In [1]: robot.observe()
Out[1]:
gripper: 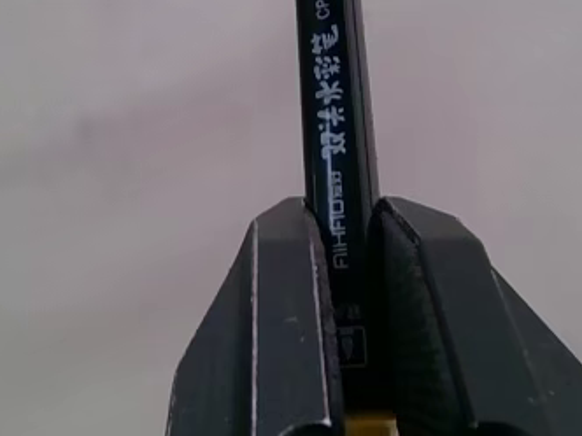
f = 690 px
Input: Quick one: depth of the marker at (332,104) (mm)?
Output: It's roughly 97 mm from the lens.
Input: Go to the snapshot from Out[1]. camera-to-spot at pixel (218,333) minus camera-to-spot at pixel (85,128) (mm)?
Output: -102 mm.
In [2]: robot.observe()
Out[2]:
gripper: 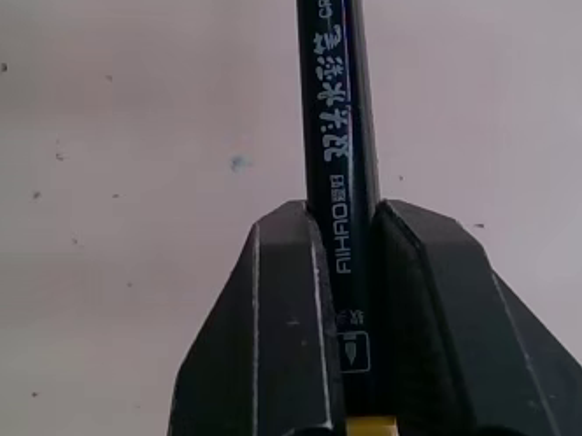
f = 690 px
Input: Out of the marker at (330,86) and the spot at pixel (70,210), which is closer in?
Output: The marker at (330,86) is closest.
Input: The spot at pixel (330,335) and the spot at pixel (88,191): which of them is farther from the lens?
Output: It's the spot at pixel (88,191).
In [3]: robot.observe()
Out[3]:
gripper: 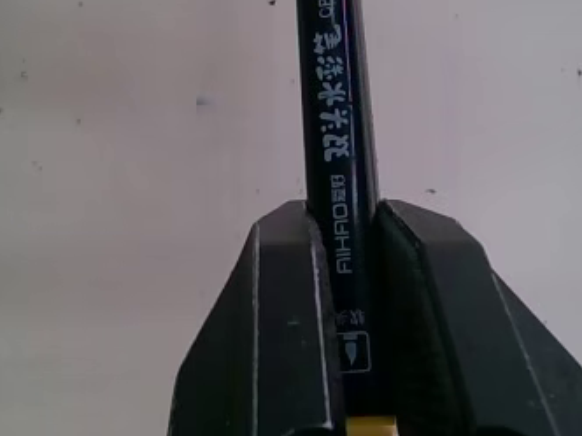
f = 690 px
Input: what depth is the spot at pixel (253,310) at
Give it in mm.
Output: 69 mm from the camera.
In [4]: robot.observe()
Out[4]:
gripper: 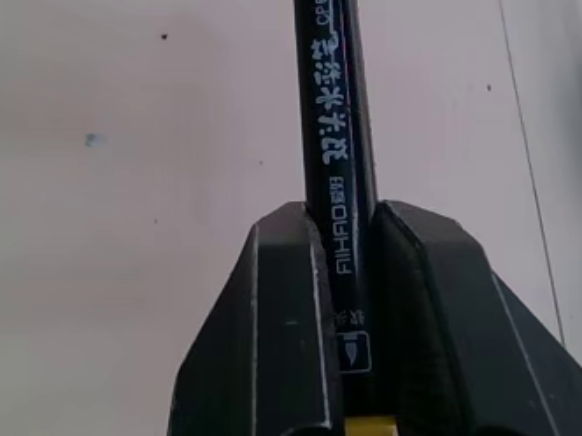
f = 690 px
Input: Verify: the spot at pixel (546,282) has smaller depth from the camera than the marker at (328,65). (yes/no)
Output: no
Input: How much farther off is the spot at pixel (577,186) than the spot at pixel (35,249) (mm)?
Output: 182 mm more distance.
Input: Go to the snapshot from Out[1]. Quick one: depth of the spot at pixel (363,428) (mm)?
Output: Its depth is about 83 mm.
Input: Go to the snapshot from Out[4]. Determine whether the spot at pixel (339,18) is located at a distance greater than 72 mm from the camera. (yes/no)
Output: yes
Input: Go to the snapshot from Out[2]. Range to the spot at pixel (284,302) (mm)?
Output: It's roughly 71 mm from the lens.
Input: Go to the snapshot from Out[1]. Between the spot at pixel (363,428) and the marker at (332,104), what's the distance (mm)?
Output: approx 43 mm
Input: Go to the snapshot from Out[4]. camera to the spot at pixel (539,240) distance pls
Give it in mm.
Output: I'd estimate 302 mm.
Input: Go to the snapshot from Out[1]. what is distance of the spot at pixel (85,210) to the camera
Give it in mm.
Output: 162 mm or so.
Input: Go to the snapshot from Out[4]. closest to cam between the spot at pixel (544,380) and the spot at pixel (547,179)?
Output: The spot at pixel (544,380) is closest.
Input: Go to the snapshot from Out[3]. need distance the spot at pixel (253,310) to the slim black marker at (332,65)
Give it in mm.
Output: Estimated: 42 mm.
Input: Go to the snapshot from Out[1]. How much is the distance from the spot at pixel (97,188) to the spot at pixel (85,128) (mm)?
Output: About 17 mm apart.
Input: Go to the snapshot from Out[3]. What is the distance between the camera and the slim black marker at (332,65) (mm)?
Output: Looks like 96 mm.
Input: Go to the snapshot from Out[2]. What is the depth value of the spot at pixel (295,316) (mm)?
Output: The spot at pixel (295,316) sits about 69 mm away.
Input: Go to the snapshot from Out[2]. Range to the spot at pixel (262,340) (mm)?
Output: 67 mm.
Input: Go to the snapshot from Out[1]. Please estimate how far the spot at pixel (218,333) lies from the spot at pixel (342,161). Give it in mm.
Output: That's roughly 35 mm.
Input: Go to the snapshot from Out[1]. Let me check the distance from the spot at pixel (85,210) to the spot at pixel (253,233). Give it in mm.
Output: Estimated: 90 mm.
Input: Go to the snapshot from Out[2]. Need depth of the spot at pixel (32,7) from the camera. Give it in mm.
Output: The depth is 148 mm.
